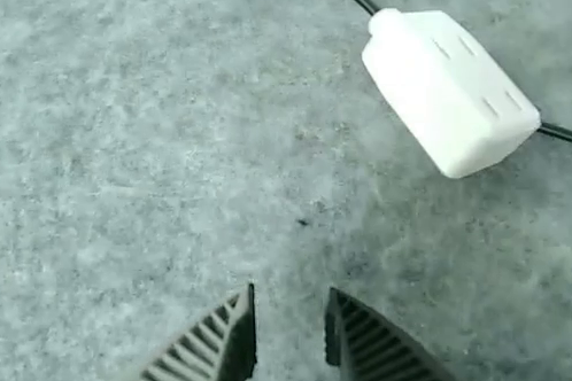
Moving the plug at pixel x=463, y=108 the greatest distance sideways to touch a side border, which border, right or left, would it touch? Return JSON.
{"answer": "left"}
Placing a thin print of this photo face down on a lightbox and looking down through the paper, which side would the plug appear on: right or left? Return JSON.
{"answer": "left"}
